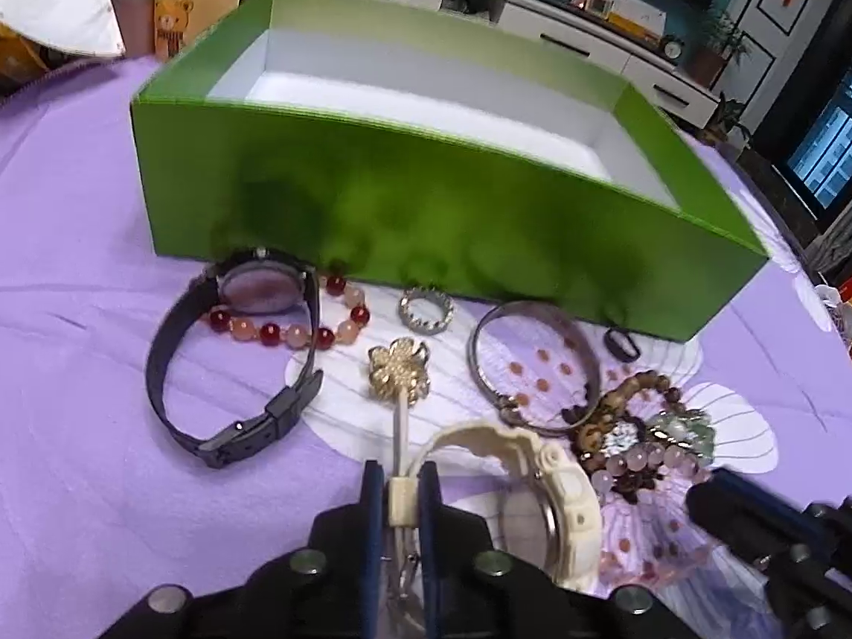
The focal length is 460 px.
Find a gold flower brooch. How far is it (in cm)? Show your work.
Pixel: (395, 369)
Opposite edges: (367, 372), (428, 372)
Size in the image = 428 - 367 = 61 px
Actual size ~ 2.1 cm
Depth = focal length * actual size / size in the image = 460 * 2.1 / 61 = 15.8 cm
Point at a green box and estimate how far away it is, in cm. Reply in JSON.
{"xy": [435, 220], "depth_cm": 15.9}
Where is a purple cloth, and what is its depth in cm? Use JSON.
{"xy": [24, 450], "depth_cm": 11.4}
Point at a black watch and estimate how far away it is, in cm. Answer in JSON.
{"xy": [242, 361], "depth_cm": 15.4}
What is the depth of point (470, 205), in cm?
15.3
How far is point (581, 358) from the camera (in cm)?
19.4
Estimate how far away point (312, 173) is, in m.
0.142
